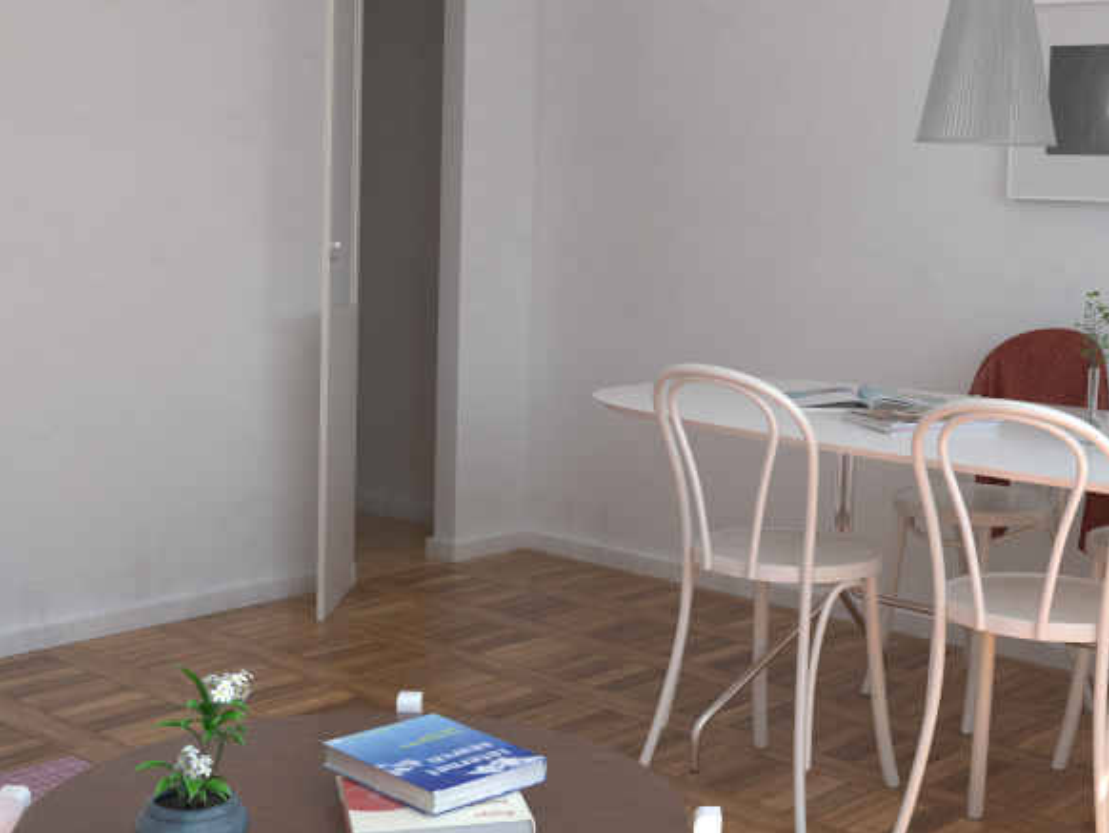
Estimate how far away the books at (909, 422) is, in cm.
358.9
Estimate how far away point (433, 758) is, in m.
1.61
